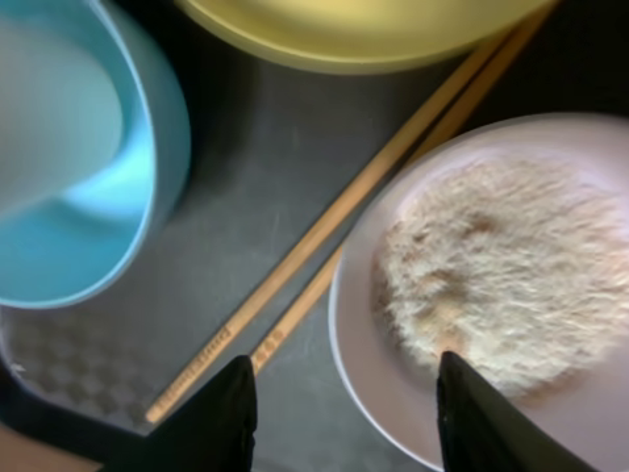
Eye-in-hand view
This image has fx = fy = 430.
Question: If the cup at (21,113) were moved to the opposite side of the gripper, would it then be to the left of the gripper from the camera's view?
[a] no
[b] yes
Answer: a

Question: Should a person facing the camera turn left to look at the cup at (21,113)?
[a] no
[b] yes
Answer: a

